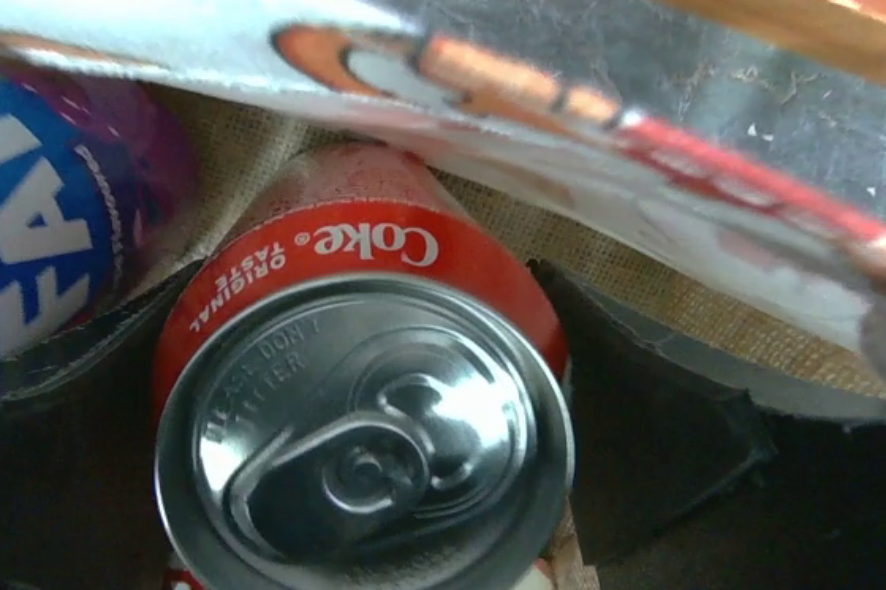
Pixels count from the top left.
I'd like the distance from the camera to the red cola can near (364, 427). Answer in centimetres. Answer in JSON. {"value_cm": 8.2}
